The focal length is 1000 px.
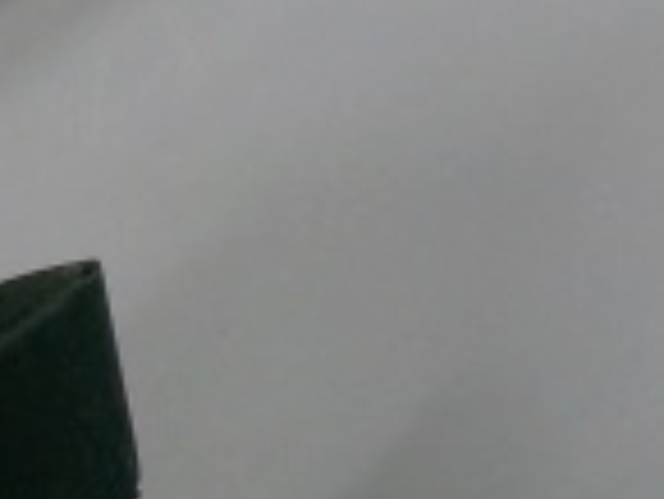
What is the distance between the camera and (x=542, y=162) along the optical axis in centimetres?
14.6

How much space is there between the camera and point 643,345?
12.6cm

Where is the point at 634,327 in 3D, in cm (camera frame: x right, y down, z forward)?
(4.0, 1.0, 12.8)

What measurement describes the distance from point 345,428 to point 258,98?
0.059m

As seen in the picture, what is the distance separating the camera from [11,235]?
0.164 metres

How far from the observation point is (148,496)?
134 mm

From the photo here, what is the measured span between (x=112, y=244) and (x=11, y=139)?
30 millimetres

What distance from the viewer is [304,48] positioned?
16.9 centimetres

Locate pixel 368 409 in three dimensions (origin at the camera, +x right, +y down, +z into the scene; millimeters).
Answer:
(5, 21, 132)

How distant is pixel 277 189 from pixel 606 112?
0.168 ft

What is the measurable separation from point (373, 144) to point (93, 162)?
0.146ft

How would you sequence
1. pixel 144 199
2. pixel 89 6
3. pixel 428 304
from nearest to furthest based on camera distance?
1. pixel 428 304
2. pixel 144 199
3. pixel 89 6

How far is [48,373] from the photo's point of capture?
3.46 inches

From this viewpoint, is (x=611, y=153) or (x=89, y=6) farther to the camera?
(x=89, y=6)

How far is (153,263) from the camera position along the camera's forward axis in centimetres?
15.4

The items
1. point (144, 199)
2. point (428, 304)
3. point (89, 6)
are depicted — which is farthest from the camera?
point (89, 6)

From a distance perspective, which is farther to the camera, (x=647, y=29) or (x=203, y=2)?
(x=203, y=2)

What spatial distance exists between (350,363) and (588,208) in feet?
0.133

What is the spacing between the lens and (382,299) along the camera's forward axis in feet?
0.461

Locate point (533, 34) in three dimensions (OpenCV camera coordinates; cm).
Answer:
(3.3, -3.4, 15.9)

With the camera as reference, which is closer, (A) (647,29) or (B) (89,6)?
(A) (647,29)

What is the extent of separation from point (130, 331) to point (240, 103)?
42mm

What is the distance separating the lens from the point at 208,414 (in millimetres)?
138
